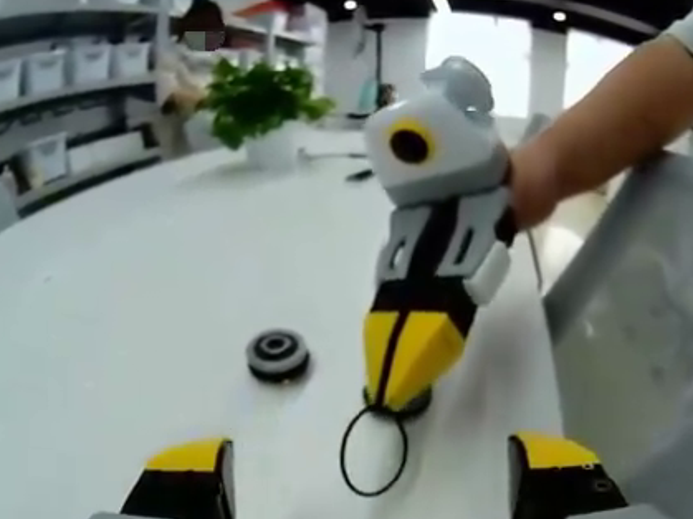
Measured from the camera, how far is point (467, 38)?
13.038 feet

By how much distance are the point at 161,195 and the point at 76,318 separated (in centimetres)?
48.6

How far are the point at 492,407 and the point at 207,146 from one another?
1525 millimetres

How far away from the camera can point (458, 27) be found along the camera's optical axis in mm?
3951

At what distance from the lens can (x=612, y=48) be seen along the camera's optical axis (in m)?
3.12

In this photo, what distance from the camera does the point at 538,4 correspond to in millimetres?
3242

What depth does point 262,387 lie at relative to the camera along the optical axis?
0.713 ft

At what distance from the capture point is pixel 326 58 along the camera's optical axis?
444.6 centimetres

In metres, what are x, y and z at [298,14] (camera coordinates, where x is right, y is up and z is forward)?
(-0.627, 3.001, 3.502)

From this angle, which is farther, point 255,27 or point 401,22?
point 401,22

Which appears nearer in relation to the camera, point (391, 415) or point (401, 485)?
point (401, 485)

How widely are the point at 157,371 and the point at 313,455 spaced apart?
13.7 centimetres

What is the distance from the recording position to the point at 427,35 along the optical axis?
415.1 cm

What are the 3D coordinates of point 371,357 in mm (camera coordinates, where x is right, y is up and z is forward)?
(12, -47, 165)

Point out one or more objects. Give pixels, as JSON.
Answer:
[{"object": "ring", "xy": [346, 463]}]

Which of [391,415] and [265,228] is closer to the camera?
[391,415]

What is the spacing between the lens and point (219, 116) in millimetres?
799

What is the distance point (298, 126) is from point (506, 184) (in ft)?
2.60
